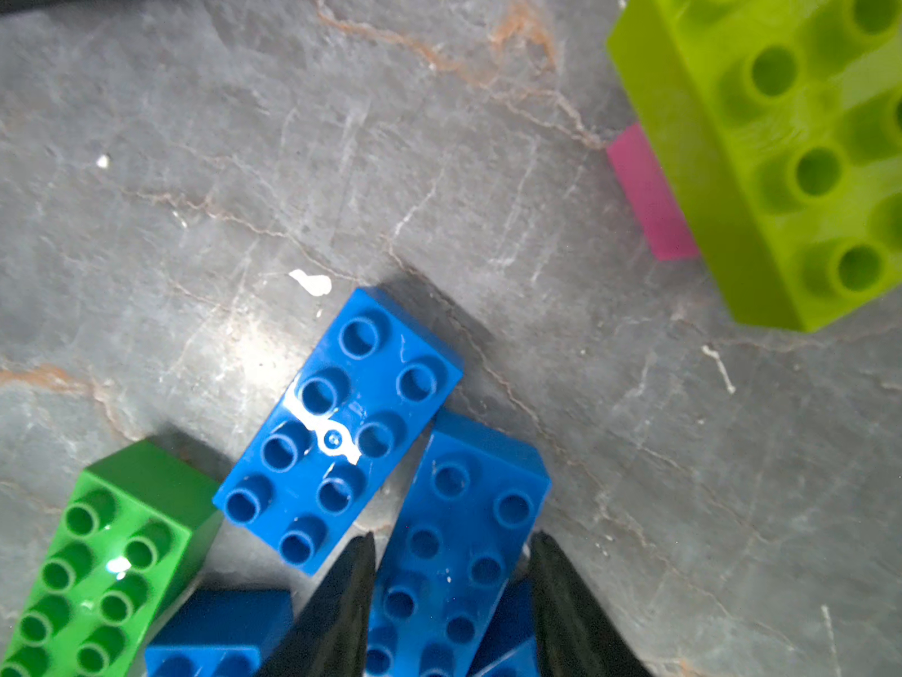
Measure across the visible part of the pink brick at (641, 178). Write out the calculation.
Real size ≈ 3.2 cm
Endpoints: (620, 134), (680, 259)
Size in the image = √((680 - 620)² + (259 - 134)²) = 139 px
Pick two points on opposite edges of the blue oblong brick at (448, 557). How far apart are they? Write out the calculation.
Real size ≈ 2.9 cm
Endpoints: (391, 536), (508, 581)
Size in the image = √((508 - 391)² + (581 - 536)²) = 125 px
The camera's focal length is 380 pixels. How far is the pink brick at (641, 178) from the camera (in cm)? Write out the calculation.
Depth = focal length × real size / size in the image = 380 × 3.2 / 139 = 8.7 cm
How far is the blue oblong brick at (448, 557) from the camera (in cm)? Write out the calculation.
Depth = focal length × real size / size in the image = 380 × 2.9 / 125 = 8.8 cm
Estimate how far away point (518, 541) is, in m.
0.09
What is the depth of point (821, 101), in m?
0.06
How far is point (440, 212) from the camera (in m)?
0.10
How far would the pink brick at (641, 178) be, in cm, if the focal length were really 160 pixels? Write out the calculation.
Depth = focal length × real size / size in the image = 160 × 3.2 / 139 = 3.7 cm
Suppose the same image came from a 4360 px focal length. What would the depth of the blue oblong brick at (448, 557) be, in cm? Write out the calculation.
Depth = focal length × real size / size in the image = 4360 × 2.9 / 125 = 101.2 cm
